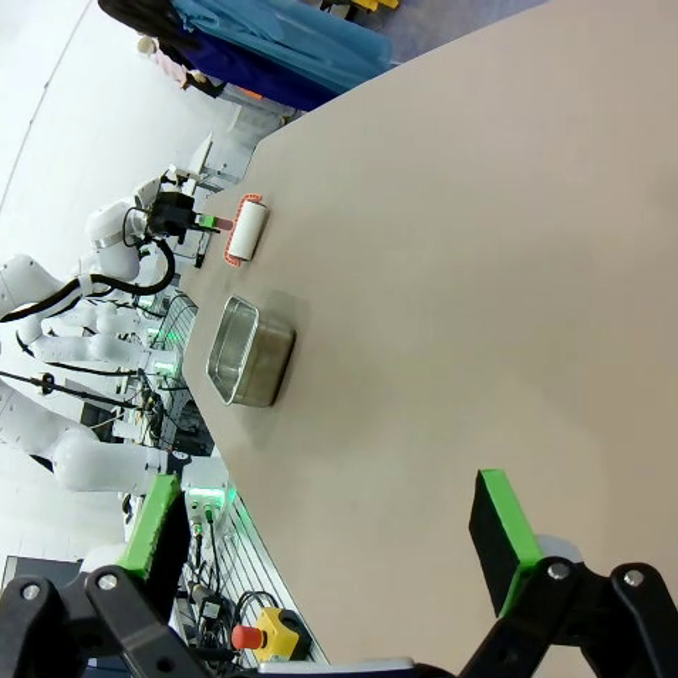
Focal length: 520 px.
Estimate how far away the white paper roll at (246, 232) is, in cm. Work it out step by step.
Actual span ≈ 10.4 cm
Endpoints: (237, 258), (257, 203)
Span in pixels = √((257 − 237)² + (258 − 203)²) = 59 px
Distance from the camera = focal length × actual span / span in pixels = 520 × 10.4 / 59 = 91.7 cm
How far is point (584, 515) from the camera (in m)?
0.24
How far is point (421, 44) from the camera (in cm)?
244.3
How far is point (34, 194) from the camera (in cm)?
419.1
